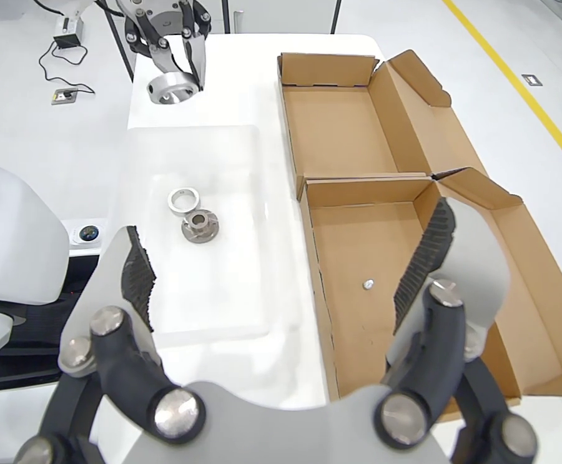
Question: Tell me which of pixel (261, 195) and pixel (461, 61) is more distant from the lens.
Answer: Pixel (461, 61)

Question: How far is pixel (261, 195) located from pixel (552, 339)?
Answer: Approximately 54.2 centimetres

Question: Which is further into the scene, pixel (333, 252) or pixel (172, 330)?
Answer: Pixel (333, 252)

